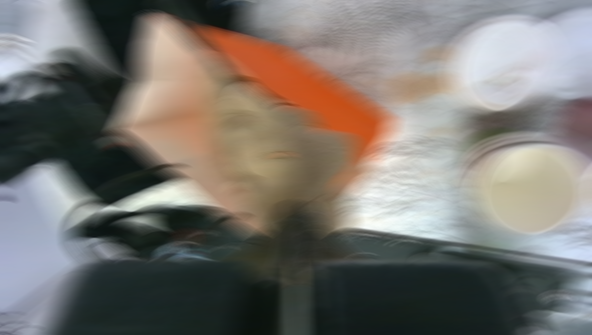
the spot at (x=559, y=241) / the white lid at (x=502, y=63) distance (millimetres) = 294
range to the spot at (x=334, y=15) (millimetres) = 436
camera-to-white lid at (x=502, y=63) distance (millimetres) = 289
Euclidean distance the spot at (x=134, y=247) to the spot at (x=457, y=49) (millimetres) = 578
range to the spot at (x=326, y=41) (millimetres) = 450
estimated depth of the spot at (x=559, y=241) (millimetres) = 420
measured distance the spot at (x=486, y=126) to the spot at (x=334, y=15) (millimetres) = 265
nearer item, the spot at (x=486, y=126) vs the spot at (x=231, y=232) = spot at (x=486, y=126)
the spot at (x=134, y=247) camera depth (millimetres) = 541
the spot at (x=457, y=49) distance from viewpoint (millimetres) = 303
